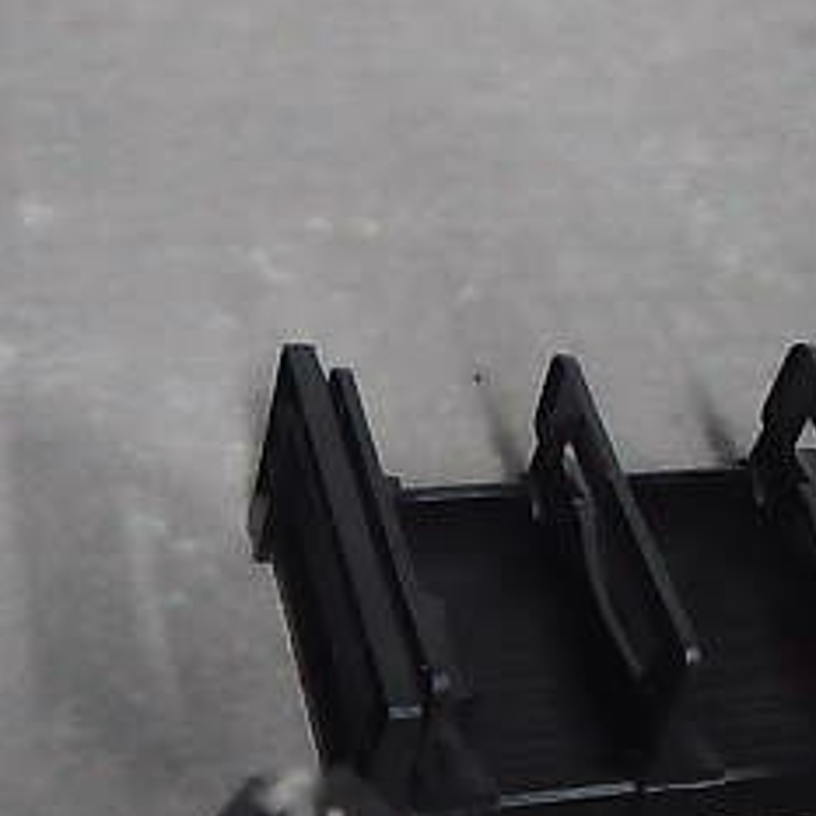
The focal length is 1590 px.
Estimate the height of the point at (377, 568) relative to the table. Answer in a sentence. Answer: Its height is 7.8 cm.
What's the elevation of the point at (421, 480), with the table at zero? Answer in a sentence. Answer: Its height is 0.0 cm.
